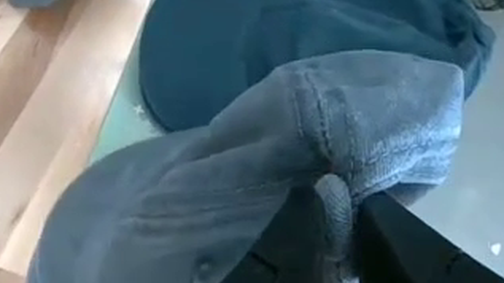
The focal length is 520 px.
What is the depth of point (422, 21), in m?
0.338
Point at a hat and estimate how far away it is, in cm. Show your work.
Pixel: (231, 27)
Endpoints: (140, 59), (480, 18)
Apparent size = √((480 − 140)² + (59 − 18)²) = 342 px
Physical size ≈ 22.6 cm
Depth = focal length × physical size ÷ apparent size = 520 × 22.6 ÷ 342 = 34.4 cm
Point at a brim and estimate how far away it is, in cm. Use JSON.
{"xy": [202, 11], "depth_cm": 36.9}
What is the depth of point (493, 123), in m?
2.074
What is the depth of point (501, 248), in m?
1.817
